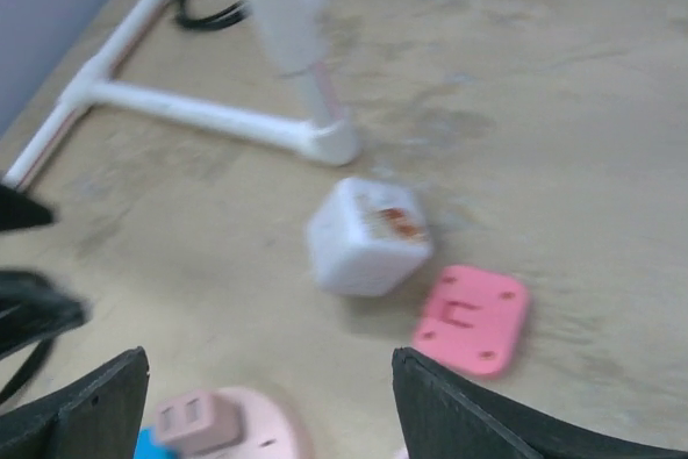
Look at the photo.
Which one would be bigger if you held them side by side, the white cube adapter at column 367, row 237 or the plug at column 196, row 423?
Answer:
The white cube adapter
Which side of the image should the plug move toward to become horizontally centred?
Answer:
Right
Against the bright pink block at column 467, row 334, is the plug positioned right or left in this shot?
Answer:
Left
